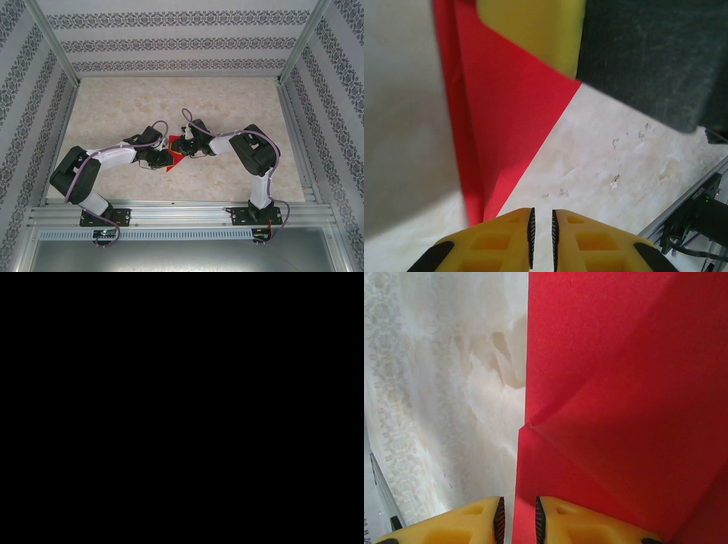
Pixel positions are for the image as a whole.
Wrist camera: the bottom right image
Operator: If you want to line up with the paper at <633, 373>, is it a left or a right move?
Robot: Right.
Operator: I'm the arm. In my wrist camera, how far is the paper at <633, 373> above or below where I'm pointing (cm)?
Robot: 5.2 centimetres up.
